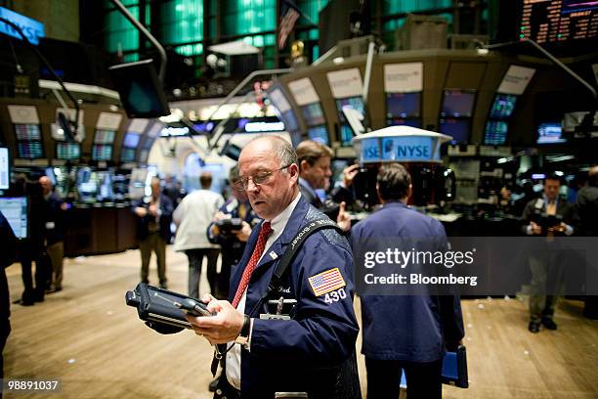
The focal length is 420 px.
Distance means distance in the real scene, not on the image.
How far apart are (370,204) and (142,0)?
226 cm

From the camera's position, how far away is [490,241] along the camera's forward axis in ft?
10.8

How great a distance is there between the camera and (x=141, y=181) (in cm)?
1250

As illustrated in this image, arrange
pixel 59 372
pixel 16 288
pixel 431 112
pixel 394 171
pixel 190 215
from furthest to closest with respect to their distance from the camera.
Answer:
pixel 431 112
pixel 16 288
pixel 190 215
pixel 59 372
pixel 394 171

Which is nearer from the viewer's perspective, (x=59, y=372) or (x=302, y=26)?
(x=59, y=372)

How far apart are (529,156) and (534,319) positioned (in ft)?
16.2

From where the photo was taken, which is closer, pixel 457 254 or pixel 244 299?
pixel 244 299

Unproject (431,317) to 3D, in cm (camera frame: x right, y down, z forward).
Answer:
(66, 59, 208)

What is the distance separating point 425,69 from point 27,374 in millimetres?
7628

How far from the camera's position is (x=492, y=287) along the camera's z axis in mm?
3480

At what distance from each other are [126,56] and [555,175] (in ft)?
15.0

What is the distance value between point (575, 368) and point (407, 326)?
1884 millimetres

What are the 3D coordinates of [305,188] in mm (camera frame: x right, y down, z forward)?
(43, -77, 2844)

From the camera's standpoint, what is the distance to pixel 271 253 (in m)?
1.34

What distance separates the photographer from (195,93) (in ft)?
52.1

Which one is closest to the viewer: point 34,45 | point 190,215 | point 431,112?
point 34,45

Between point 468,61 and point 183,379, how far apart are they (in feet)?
25.3

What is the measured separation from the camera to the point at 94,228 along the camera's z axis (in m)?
8.73

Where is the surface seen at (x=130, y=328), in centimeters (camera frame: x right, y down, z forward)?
(-180, 137, 445)

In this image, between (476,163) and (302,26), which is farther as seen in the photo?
(302,26)

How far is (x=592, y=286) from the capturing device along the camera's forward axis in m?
2.59

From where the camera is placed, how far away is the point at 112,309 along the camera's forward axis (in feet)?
16.8

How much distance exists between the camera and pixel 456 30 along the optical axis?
11.7 metres
